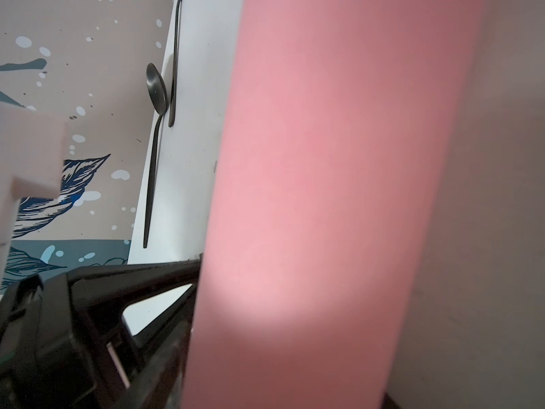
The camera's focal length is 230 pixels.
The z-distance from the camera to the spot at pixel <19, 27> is 257 millimeters.
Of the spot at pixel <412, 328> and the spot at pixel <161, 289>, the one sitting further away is the spot at pixel <161, 289>.
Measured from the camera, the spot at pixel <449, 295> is 73 millimeters away.
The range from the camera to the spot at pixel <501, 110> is 68 millimeters.
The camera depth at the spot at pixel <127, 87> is 348 millimeters.
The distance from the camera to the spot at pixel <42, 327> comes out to 70 millimeters.
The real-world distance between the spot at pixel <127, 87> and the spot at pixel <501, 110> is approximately 433 millimeters.
